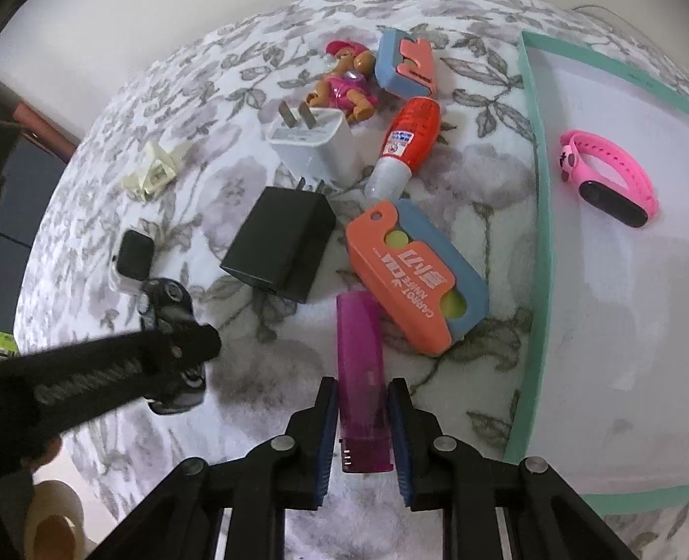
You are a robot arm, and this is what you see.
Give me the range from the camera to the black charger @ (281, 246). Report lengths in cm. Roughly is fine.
Its depth is about 14 cm.
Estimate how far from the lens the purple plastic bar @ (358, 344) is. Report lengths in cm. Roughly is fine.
That's 12 cm.
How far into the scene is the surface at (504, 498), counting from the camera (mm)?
Looks like 55 mm.
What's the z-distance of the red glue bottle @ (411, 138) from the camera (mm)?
The depth is 146 mm.
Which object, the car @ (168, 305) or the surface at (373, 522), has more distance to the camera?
Probably the car @ (168, 305).
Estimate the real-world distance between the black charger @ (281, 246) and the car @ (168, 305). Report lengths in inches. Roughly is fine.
It's about 3 in.
